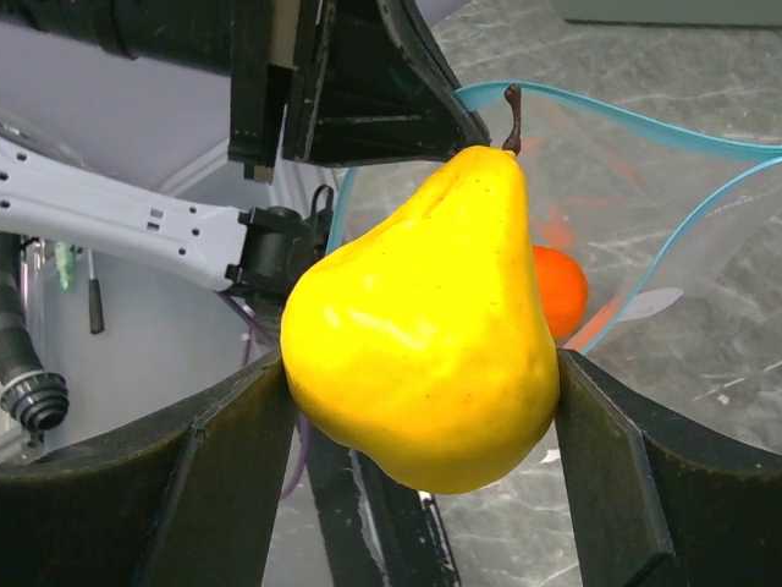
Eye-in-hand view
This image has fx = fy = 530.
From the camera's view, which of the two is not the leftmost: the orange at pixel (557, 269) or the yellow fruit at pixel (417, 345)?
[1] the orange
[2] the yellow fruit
[1] the orange
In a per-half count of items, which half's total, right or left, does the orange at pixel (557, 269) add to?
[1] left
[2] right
[2] right
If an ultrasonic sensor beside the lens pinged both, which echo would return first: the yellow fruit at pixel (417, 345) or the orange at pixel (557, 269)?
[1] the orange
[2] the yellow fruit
[2] the yellow fruit
